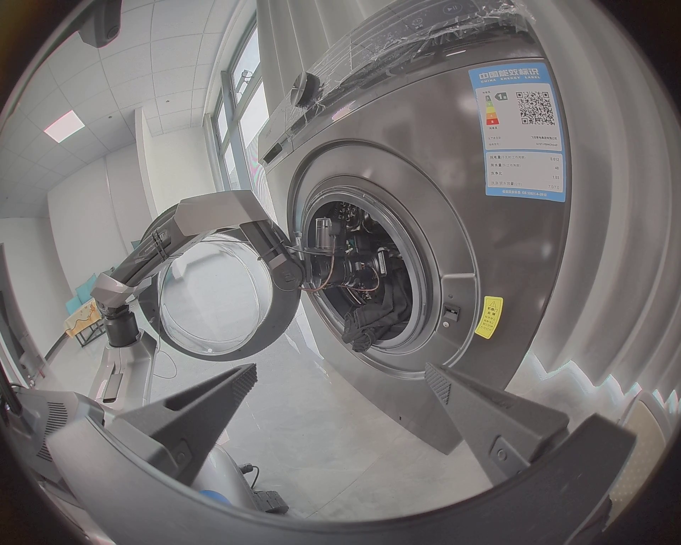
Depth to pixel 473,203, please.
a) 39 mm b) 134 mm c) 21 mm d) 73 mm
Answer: b
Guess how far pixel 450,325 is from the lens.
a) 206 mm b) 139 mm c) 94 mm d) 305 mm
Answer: a
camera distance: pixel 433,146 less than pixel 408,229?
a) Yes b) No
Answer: a
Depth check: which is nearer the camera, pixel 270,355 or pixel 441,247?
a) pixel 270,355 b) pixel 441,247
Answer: b
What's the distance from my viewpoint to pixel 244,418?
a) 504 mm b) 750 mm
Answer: a
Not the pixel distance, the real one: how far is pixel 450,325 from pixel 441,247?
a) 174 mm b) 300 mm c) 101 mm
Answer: c
